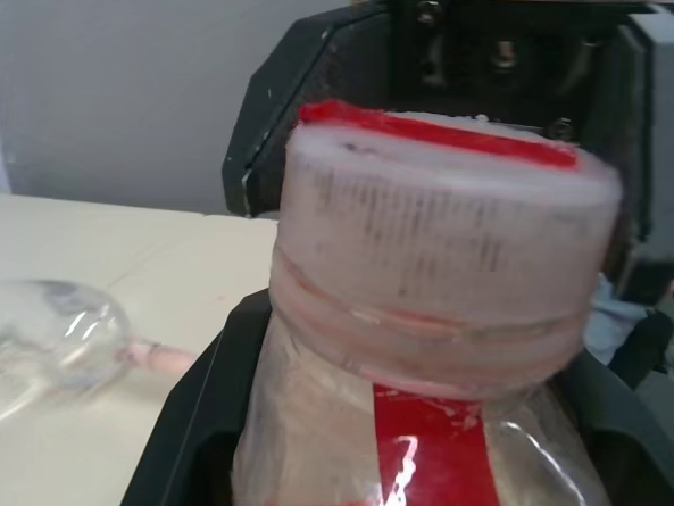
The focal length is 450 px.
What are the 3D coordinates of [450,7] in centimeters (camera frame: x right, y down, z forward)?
(2.5, -5.4, 9.7)

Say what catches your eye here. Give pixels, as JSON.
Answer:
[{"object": "fragile wine glass", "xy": [42, 346]}]

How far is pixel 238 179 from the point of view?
62 mm

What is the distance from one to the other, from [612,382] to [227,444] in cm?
5.7

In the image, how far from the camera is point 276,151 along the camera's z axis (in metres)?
0.065

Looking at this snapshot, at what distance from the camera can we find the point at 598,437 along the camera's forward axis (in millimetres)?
61

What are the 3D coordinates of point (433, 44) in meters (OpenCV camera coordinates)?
(0.022, -0.048, 0.103)

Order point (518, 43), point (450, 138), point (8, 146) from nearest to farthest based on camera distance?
point (450, 138) → point (518, 43) → point (8, 146)

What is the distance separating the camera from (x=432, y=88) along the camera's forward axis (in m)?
0.109

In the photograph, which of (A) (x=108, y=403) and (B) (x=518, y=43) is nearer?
(B) (x=518, y=43)

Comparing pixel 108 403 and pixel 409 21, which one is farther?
pixel 108 403

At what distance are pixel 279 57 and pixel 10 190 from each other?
2.763 feet

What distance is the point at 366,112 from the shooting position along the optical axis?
2.46 inches

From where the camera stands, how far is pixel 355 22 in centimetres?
8.6

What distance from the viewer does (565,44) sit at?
9.2 centimetres

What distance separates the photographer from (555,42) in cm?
9.3

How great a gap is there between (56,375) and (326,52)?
28.2cm

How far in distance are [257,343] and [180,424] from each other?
0.016 m
